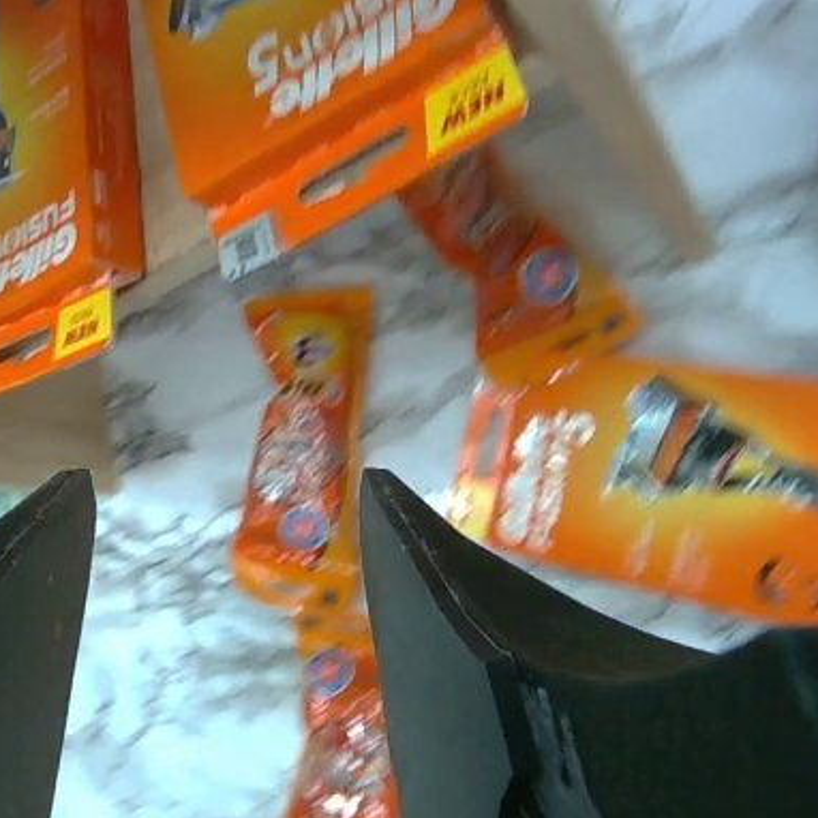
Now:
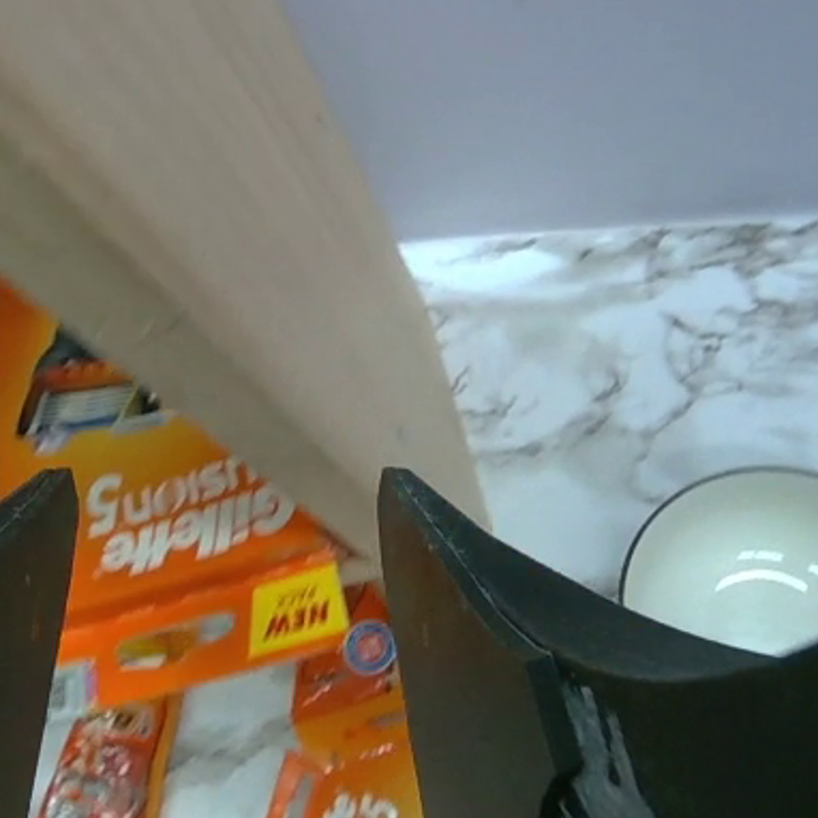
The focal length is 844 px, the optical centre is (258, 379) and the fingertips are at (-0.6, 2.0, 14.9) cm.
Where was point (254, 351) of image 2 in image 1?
out of view
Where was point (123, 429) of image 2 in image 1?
out of view
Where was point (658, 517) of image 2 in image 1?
out of view
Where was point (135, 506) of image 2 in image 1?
[295, 54]
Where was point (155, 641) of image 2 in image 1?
[332, 174]
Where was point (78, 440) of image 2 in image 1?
[229, 16]
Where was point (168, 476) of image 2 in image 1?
[323, 15]
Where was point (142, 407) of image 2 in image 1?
out of view
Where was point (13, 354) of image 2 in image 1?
out of view
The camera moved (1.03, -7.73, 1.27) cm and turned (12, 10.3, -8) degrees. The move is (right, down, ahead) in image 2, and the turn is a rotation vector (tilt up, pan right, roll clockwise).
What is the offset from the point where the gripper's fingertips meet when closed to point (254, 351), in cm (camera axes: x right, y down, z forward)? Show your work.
Match in image 1: out of view, so can't triangulate
Depth ≈ 15.8 cm
Right of the camera = (x - centre x) · depth / focal length = (254 - 258) · 15.8 / 844 = -0.1 cm
Down from the camera = (y - centre y) · depth / focal length = (351 - 379) · 15.8 / 844 = -0.5 cm
From the fingertips = (right, down, depth) - fingertips = (-0.1, -0.5, 15.8) - (-0.6, 2.0, 14.9) = (0.5, -2.5, 0.9) cm
Would the fingertips close on that exact spot? no
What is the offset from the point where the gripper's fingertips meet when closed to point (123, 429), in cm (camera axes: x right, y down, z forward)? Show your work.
Match in image 1: out of view, so can't triangulate
Depth ≈ 24.9 cm
Right of the camera = (x - centre x) · depth / focal length = (123 - 258) · 24.9 / 844 = -4.0 cm
Down from the camera = (y - centre y) · depth / focal length = (429 - 379) · 24.9 / 844 = 1.5 cm
From the fingertips = (right, down, depth) - fingertips = (-4.0, 1.5, 24.9) - (-0.6, 2.0, 14.9) = (-3.4, -0.5, 10.0) cm
Would the fingertips close on that exact spot? no
